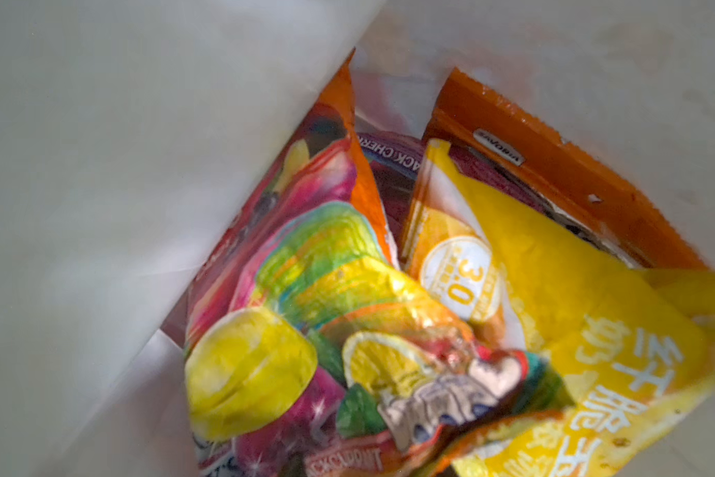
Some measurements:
The lateral and vertical move bringing the gripper in line with the small glossy yellow packet at (643, 336) is 8.9 cm to the right and 2.0 cm up.
Along the tool axis, the small glossy yellow packet at (643, 336) sits beyond the tool tip by 2.5 cm.
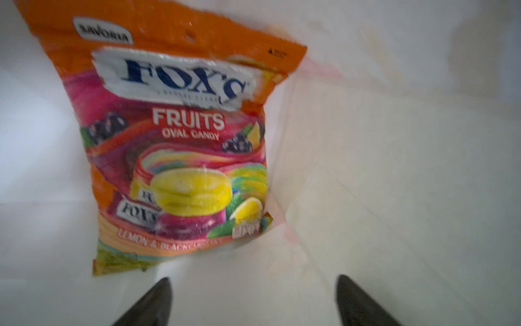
The lateral and vertical move bringing the gripper in line with the bag at (171, 76) is 5.5 cm to the left and 9.0 cm up.
Along the tool axis, the bag at (171, 76) sits beyond the tool tip by 8.2 cm.
